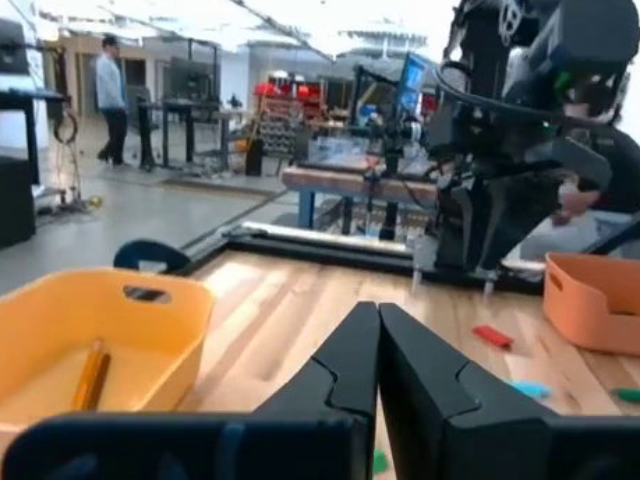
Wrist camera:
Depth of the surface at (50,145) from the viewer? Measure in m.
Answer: 3.963 m
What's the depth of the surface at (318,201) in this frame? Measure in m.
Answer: 2.022 m
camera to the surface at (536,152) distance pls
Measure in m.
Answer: 0.355 m
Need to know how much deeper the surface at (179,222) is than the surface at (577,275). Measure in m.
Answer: 3.262 m
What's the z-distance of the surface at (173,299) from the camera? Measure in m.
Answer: 0.407 m
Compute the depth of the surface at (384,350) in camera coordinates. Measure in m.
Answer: 0.085 m
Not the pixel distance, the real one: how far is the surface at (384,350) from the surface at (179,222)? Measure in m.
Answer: 3.949 m
